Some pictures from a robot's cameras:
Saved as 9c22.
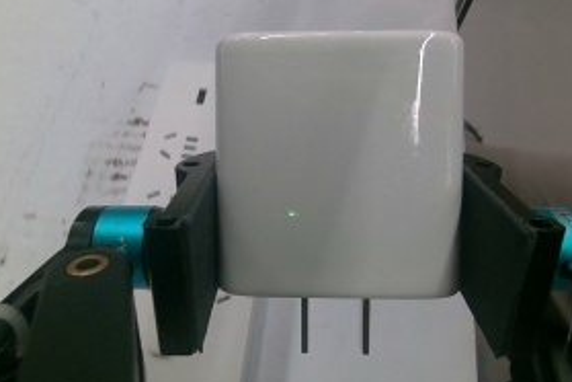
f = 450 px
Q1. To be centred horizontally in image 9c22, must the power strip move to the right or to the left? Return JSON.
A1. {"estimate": "right"}

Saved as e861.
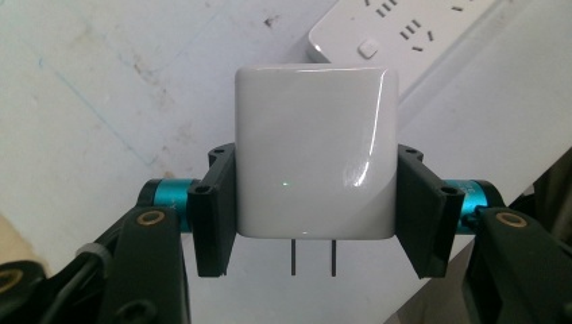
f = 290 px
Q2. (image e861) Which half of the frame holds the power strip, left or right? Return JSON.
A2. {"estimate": "right"}

